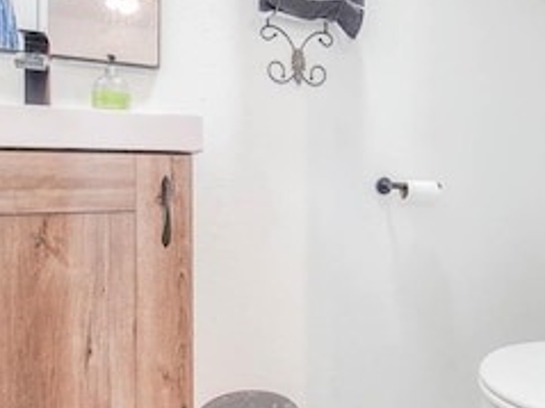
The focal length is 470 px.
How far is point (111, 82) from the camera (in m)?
0.92
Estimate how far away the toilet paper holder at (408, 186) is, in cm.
131.0
